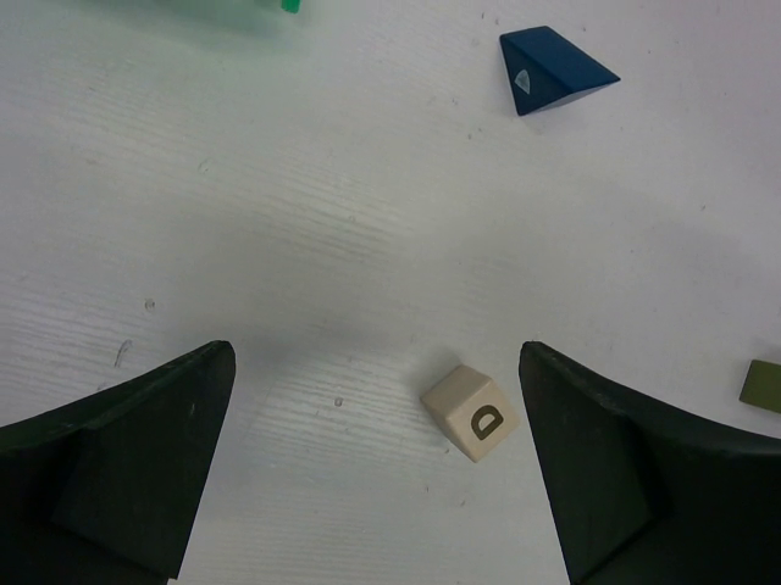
Operator: Going sideways from the right border of the picture to the green block at (760, 393), would the path cross the blue wedge-shaped block at (552, 73)'s horizontal position?
1: no 2: yes
Robot: 1: no
Operator: Turned a quarter turn counterclockwise, would the green block at (760, 393) sit above the blue wedge-shaped block at (552, 73) in the picture?
1: yes 2: no
Robot: 1: yes
Operator: If you scatter-plot the objects' pixel coordinates on matplotlib's default y-up axes without inverting them, which of the blue wedge-shaped block at (552, 73) or the green block at (760, 393) is plotted higher?
1: the blue wedge-shaped block 2: the green block
Robot: 2: the green block
Operator: Taking the top-left corner as the origin, which would have the maximum y pixel coordinate, the blue wedge-shaped block at (552, 73) or the green block at (760, 393)?
1: the green block 2: the blue wedge-shaped block
Robot: 1: the green block
